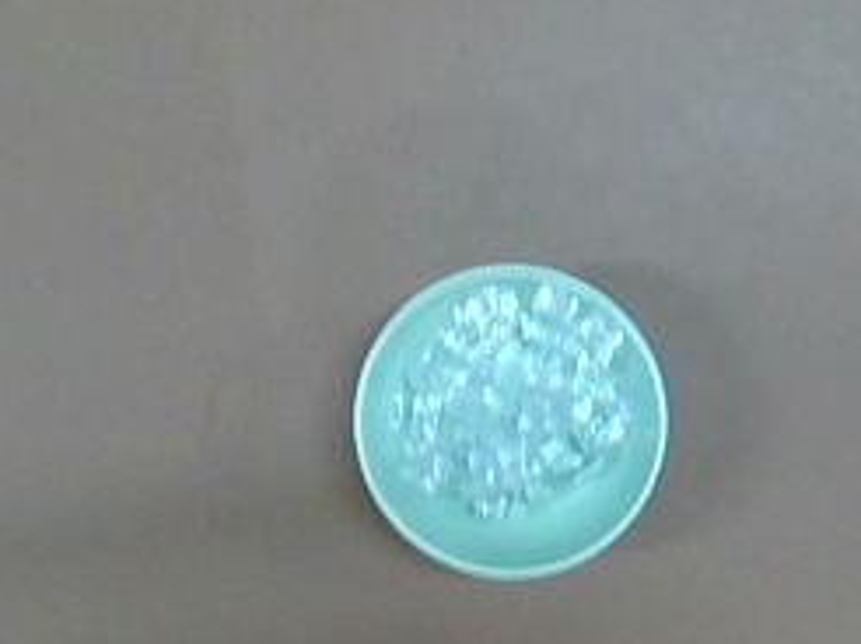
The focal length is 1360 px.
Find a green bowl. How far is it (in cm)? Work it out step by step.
Location: (512, 425)
Edges: (351, 423), (670, 423)
Span in the image = 670 - 351 = 319 px
Real span: about 13.8 cm
Distance from the camera = focal length * real span / span in the image = 1360 * 13.8 / 319 = 58.8 cm
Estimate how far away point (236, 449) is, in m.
0.633
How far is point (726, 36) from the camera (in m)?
0.605
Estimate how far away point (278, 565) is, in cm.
64.0
